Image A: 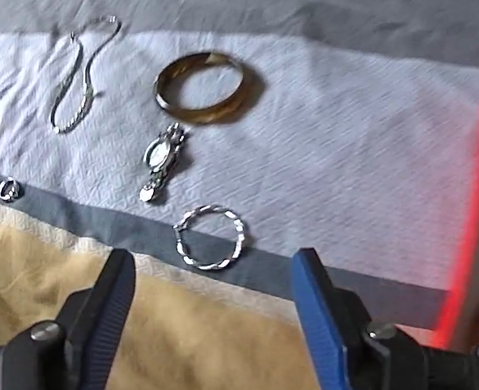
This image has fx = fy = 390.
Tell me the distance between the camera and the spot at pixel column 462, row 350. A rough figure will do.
166 mm
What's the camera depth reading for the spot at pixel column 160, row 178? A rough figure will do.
244 mm
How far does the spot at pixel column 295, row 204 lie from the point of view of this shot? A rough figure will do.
226 mm
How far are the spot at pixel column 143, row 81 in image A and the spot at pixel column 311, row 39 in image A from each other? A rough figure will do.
144 mm
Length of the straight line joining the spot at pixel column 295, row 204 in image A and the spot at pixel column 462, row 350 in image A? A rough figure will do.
129 mm
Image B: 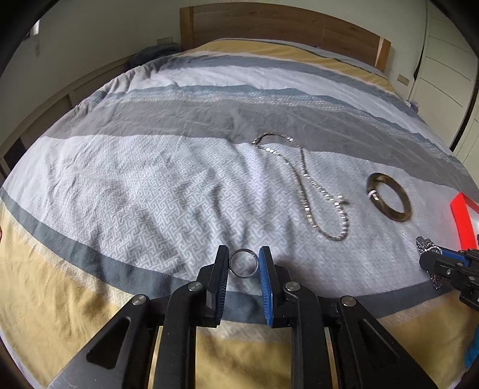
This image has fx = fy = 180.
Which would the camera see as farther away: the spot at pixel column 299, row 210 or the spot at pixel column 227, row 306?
The spot at pixel column 299, row 210
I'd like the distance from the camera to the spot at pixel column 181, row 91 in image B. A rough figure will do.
361 mm
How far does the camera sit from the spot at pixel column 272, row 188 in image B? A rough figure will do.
178 mm
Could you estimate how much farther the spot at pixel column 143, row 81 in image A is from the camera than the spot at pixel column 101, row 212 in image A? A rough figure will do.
62 mm
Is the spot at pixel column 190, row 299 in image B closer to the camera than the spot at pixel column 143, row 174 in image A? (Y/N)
Y
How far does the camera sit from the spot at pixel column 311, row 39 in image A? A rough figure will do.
298 mm
